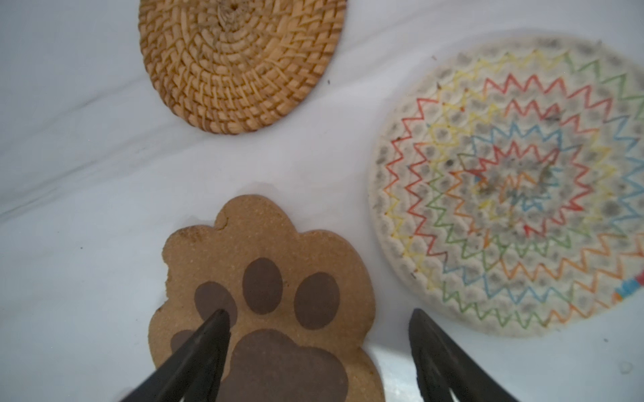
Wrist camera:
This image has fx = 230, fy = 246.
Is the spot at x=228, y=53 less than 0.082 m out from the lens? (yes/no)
no

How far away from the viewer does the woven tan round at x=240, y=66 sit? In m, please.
0.108

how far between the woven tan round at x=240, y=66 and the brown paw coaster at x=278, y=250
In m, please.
0.083

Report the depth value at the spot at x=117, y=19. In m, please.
0.126

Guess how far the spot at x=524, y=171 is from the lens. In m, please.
0.086

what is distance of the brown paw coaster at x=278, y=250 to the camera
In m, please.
0.104

